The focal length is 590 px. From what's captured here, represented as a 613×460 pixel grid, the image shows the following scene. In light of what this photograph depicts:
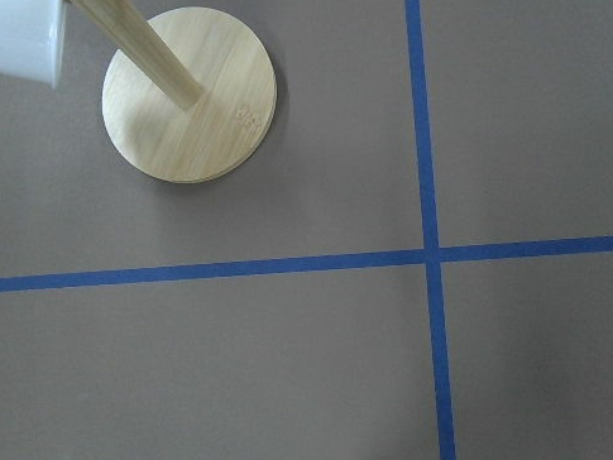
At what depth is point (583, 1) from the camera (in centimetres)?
40.2

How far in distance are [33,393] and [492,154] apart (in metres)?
0.360

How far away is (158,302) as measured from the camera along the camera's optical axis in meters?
0.413

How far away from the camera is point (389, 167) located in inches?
15.92

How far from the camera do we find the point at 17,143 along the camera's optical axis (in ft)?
1.464

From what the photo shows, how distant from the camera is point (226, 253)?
41.1 cm

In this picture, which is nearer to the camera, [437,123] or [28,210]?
[437,123]

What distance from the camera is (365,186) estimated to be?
40.5 cm

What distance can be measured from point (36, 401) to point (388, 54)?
348 mm

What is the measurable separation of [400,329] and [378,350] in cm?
2.0

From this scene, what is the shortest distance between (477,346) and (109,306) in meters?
0.255

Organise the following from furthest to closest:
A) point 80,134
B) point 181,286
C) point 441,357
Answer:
point 80,134
point 181,286
point 441,357

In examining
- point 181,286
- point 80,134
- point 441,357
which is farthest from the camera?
point 80,134

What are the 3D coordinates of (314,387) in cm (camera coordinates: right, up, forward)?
(0.5, -10.5, 39.0)

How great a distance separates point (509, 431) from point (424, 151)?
0.192m

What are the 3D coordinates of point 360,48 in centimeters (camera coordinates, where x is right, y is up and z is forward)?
(3.8, 12.8, 42.0)

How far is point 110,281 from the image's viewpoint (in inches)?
16.55

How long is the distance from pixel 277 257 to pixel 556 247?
0.186 meters

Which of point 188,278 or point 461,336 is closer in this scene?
point 461,336

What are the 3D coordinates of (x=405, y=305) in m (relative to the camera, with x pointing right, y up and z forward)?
(0.066, -0.050, 0.389)

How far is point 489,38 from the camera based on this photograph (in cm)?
40.8

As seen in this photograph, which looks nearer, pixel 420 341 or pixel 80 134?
pixel 420 341

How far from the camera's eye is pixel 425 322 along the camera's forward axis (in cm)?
38.6
